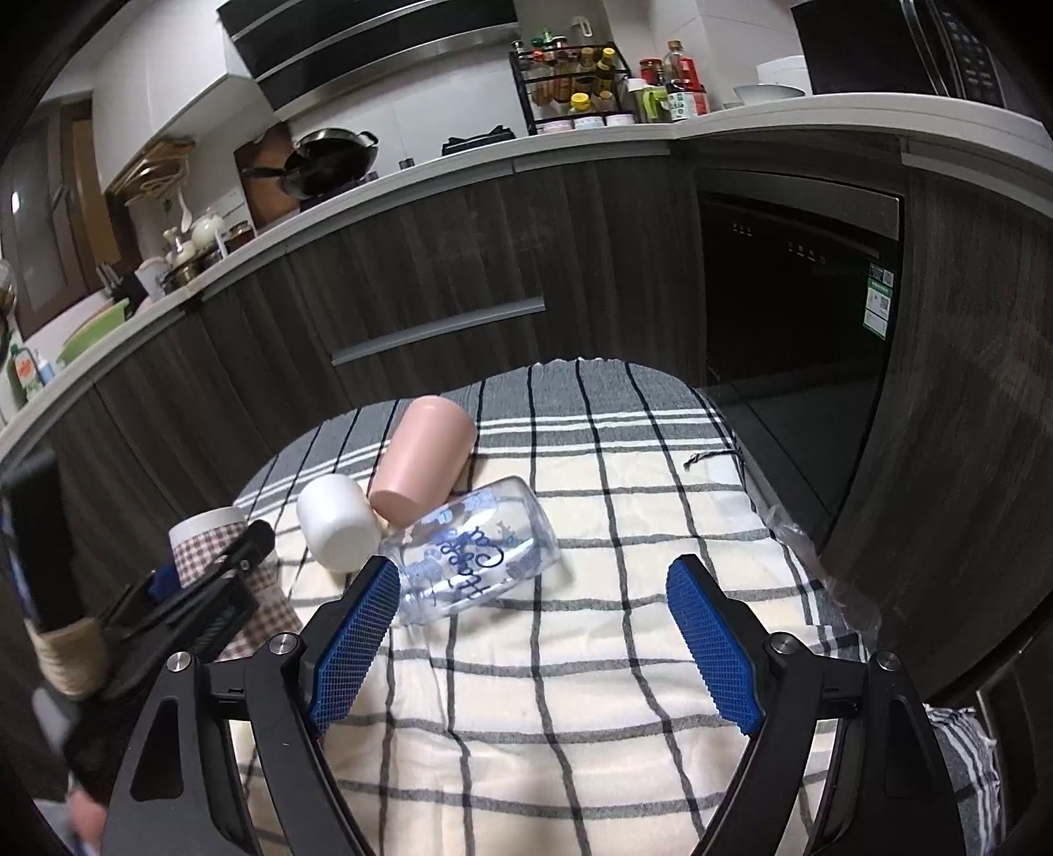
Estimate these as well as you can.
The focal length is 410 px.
The checked cream-and-grey cloth at (550, 718) won't move. To reach it, does the white cup at (337, 521) go up or down in the image? down
Destination is the checked cream-and-grey cloth at (550, 718). Moving the white cup at (337, 521) there: closer to the camera or farther from the camera? closer
Answer farther or closer: relative to the camera, which way must the checked cream-and-grey cloth at (550, 718) move to reach the pink cup at (418, 471)? farther
In the picture, is the white cup at (337, 521) further left or further right than the checked cream-and-grey cloth at (550, 718)? left
Does the pink cup at (418, 471) measure over 3 centimeters across? yes
